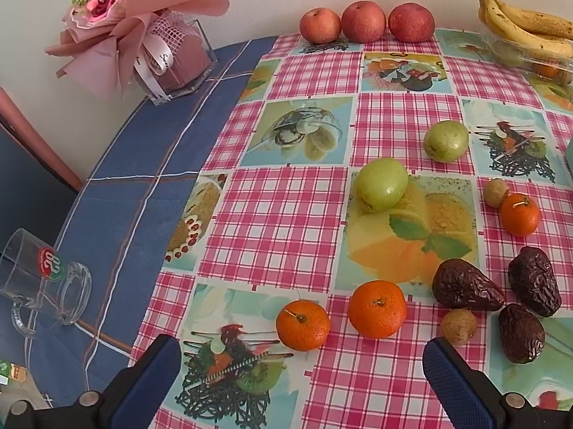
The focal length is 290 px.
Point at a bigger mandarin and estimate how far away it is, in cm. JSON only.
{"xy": [377, 310], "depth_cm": 17.2}
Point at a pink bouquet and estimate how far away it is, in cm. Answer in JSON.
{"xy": [100, 39], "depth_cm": 26.6}
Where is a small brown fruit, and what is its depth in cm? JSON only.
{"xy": [459, 327], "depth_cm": 15.9}
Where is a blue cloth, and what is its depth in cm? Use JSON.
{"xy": [124, 216], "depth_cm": 32.8}
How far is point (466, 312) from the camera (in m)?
0.165
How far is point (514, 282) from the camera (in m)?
0.166
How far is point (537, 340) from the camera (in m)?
0.134
